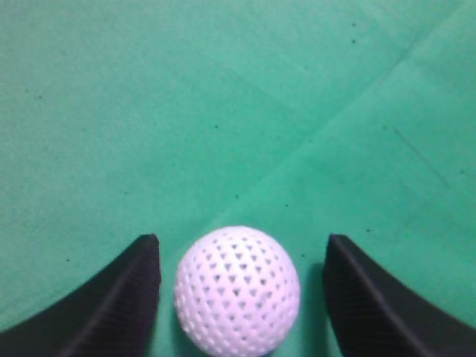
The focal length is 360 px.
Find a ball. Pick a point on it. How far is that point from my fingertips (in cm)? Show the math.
Where the fingertips would meet: pixel (244, 262), depth ≈ 12.0 cm
Ball: pixel (236, 294), depth ≈ 10.0 cm
Ahead = object depth - fingertip depth = 10.0 - 12.0 = -2.0 cm
Right of the fingertips ≈ -0.3 cm
Down from the fingertips ≈ 0.3 cm
Straight-line distance = sqrt(ahead^2 + right^2 + down^2) = sqrt((-2.0)^2 + (-0.3)^2 + 0.3^2) = 2.0 cm
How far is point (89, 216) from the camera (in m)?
0.143
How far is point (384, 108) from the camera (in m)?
0.143
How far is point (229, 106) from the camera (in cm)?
14.4
